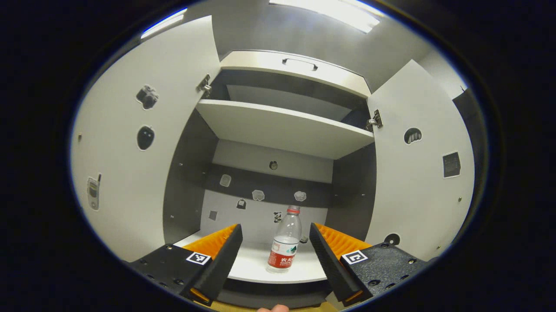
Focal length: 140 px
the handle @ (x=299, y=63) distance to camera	0.349 metres
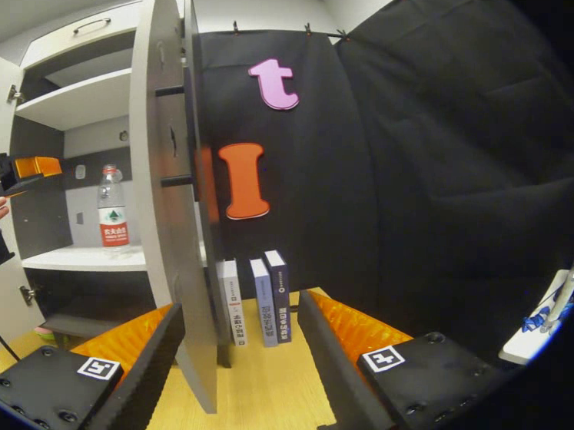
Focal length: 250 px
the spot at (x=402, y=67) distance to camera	0.714 metres
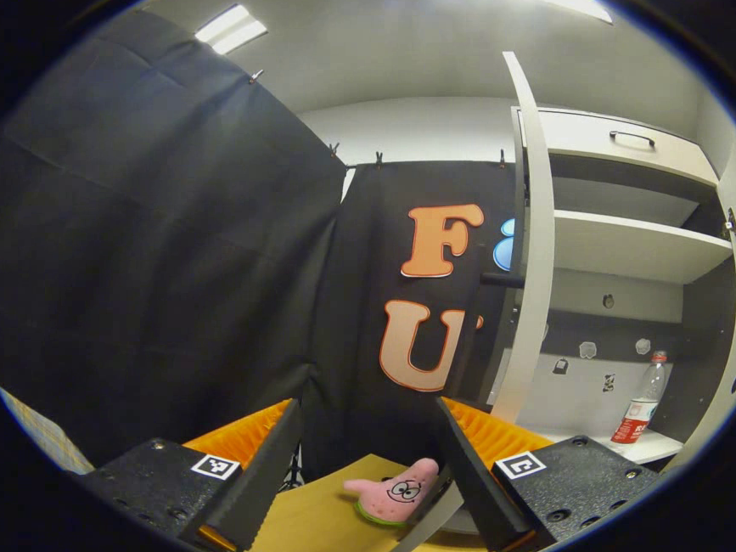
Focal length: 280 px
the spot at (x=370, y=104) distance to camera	1.861 metres
